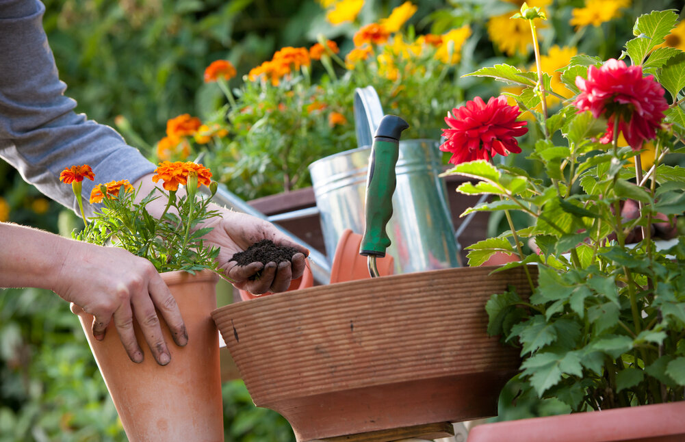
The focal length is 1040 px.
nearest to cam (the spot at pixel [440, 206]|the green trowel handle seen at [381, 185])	the green trowel handle seen at [381, 185]
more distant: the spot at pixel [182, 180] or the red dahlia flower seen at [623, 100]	the spot at pixel [182, 180]
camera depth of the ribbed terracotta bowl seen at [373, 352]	98.2 centimetres
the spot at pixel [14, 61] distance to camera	143.5 centimetres
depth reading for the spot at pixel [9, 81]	142.9 centimetres
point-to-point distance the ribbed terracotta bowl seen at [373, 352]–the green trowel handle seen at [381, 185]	18.0 centimetres
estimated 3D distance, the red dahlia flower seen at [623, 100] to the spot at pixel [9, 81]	86.7 centimetres
